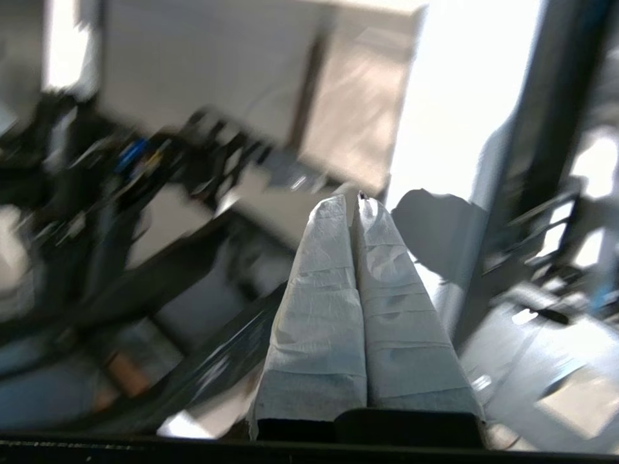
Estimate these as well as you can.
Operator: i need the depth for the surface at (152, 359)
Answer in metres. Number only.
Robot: 0.244
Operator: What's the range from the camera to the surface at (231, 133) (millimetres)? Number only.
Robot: 621
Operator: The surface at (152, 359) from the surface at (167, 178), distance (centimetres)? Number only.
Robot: 35.6
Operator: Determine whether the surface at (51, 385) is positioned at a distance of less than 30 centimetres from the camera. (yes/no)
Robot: yes
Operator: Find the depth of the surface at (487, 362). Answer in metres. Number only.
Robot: 0.434
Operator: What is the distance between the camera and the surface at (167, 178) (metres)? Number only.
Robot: 0.554
